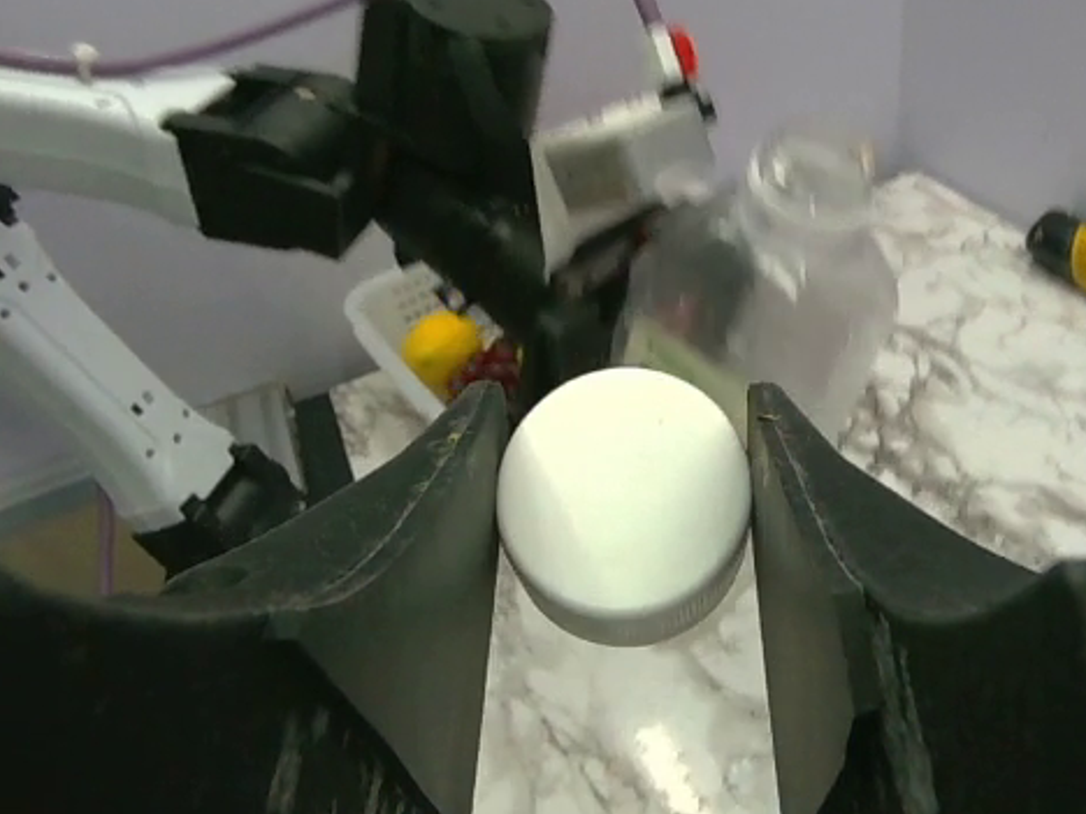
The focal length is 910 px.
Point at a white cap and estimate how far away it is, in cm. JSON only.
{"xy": [623, 485], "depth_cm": 13.4}
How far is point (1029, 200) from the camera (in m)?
0.944
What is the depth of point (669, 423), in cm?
13.9
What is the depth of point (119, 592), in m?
0.688
